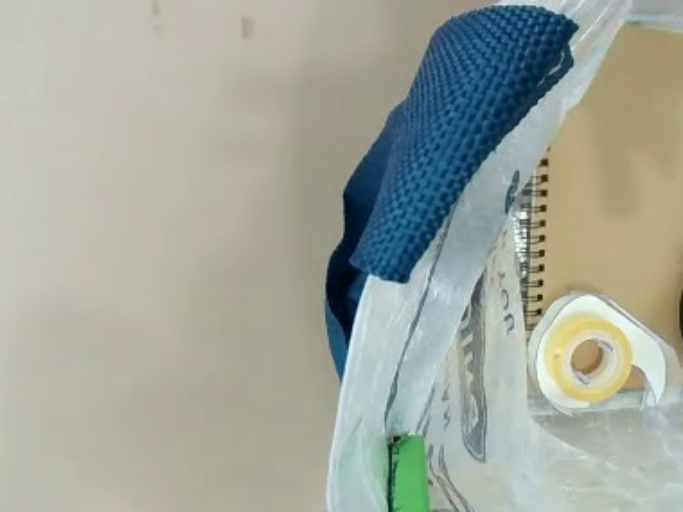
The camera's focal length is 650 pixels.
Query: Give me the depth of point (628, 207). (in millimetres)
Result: about 332 mm
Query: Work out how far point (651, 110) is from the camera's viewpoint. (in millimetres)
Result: about 328 mm
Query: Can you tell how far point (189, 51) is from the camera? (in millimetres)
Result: about 365 mm
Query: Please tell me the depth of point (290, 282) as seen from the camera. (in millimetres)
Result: about 379 mm
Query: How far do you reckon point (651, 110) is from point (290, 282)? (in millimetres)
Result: about 229 mm
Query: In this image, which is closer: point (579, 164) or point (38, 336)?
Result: point (579, 164)
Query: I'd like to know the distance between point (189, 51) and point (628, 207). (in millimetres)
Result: about 265 mm
